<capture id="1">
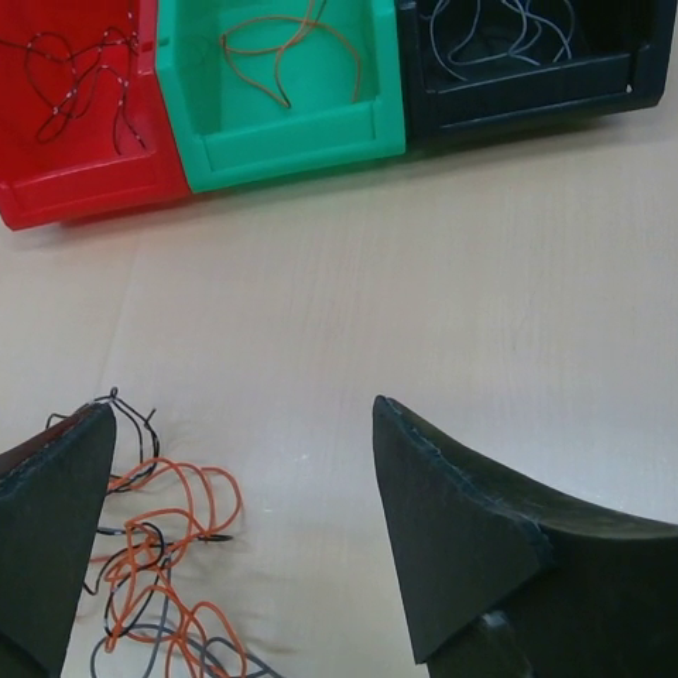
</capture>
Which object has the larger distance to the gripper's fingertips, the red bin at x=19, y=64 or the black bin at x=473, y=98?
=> the red bin
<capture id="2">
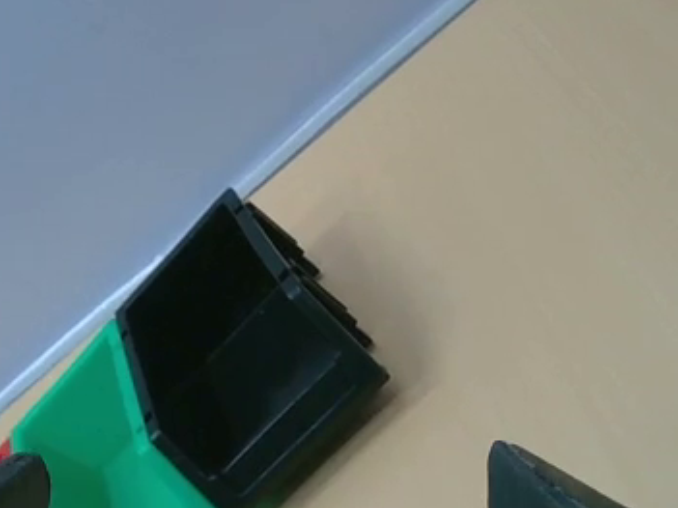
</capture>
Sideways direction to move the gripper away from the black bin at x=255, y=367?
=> right
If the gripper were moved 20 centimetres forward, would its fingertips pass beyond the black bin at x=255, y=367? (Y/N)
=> N
